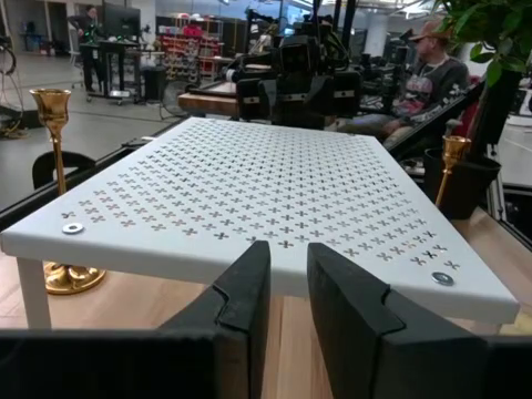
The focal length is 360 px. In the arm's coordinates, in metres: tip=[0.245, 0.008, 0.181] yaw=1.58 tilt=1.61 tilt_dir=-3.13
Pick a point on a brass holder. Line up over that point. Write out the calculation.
Brass holder: pixel (71, 280)
Going straight down, the gripper lands at: (283, 337)
Offset right in the picture ≈ -0.193 m
Offset up in the picture ≈ 0.230 m
Picture right, in the arm's axes = (cos(yaw), sin(yaw)) = (cos(1.58), sin(1.58)) = (-0.009, 1.000)
Picture up, in the arm's axes = (-sin(yaw), cos(yaw)) = (-1.000, -0.009)
Move = offset right × picture right + offset up × picture up = -0.193 × (-0.009, 1.000) + 0.230 × (-1.000, -0.009) = (-0.228, -0.195) m
Target = tip + move = (0.245, 0.008) + (-0.228, -0.195) = (0.017, -0.187) m
Distance to move = √((-0.228)² + (-0.195)²) = 0.300 m
Already lined up (within 0.02 m)? 0.300 ≥ 0.02, so no
